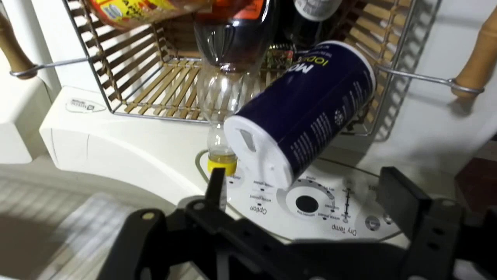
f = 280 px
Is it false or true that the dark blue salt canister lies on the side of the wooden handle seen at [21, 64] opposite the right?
False.
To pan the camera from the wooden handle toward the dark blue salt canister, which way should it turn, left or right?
Right.
